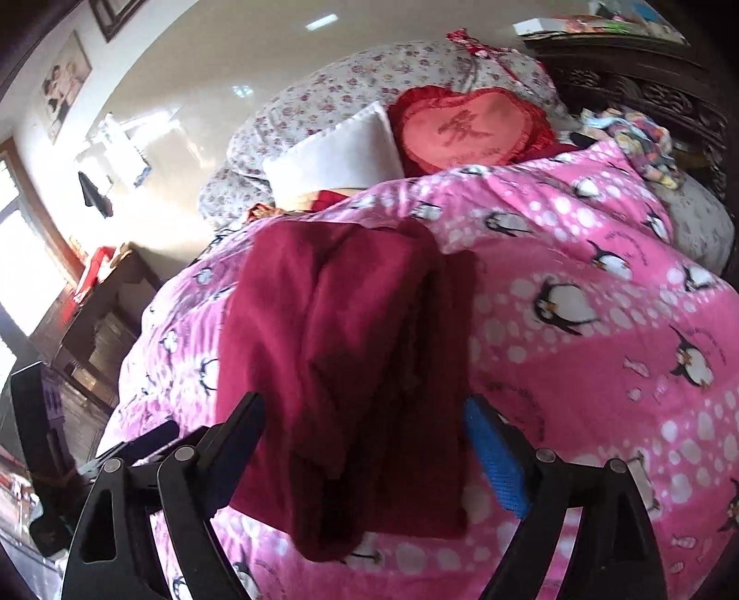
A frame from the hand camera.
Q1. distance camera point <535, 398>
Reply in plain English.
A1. The range from the camera to point <535, 398> is 14.8 cm.

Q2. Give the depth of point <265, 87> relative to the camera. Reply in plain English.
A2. Seen from the camera, point <265, 87> lies at a depth of 80.3 cm.

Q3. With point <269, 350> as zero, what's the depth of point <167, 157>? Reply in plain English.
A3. The offset in depth of point <167, 157> relative to point <269, 350> is 84.4 cm.

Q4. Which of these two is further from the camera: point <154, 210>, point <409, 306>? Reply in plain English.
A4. Comparing point <409, 306> and point <154, 210>, the more distant object is point <154, 210>.

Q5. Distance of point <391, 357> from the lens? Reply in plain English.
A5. From the lens, point <391, 357> is about 14.5 cm away.

